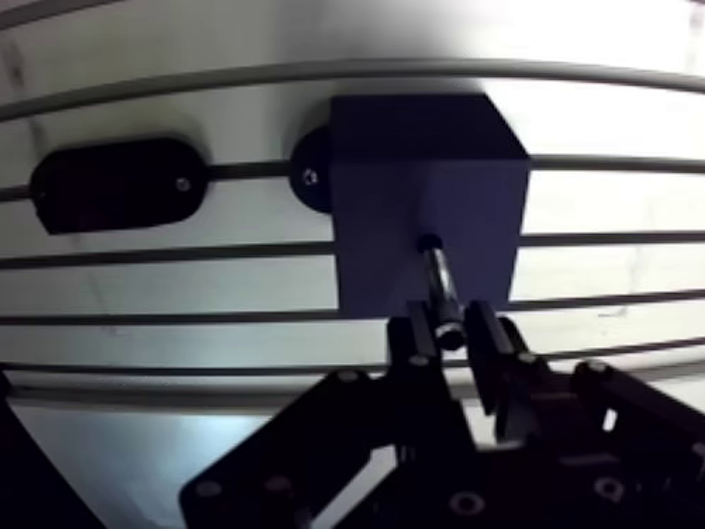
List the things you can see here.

A gripper, a dark blue block, a metal rod, a rounded black piece and a pale slatted panel.

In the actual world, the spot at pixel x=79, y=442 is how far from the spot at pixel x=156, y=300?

Around 187 millimeters.

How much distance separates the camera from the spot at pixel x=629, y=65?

Around 230 millimeters.

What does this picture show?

A dark robot gripper reaches toward a metal rod sticking out of a dark blue block on a pale slatted panel.

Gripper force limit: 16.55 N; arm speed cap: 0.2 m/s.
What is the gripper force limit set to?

16.55 N

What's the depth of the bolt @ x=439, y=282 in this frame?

Around 187 millimeters.

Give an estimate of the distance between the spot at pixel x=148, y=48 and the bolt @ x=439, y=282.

Around 169 millimeters.

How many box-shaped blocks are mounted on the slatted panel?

One

